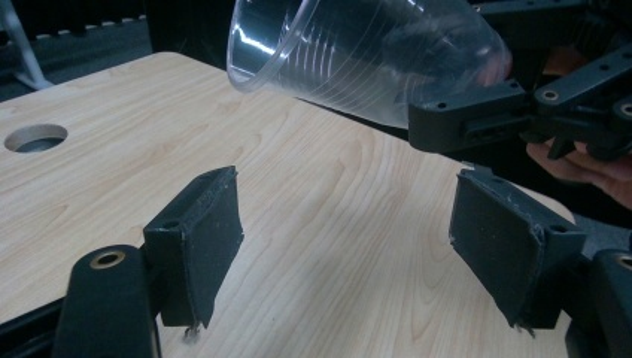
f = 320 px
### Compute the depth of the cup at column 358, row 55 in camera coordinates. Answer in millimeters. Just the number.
93

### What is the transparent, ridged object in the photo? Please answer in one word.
Cup

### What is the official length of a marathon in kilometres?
The official length of a marathon is 42.195 kilometres.

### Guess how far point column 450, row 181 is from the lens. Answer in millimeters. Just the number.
365

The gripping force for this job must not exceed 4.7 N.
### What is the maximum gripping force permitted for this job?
The maximum permitted gripping force is 4.7 N.

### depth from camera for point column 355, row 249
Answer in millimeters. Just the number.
273

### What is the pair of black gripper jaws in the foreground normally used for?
It is normally used for grasping and holding objects.

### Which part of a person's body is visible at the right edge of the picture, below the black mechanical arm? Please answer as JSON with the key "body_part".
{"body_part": "hand"}

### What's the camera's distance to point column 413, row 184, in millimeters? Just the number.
350

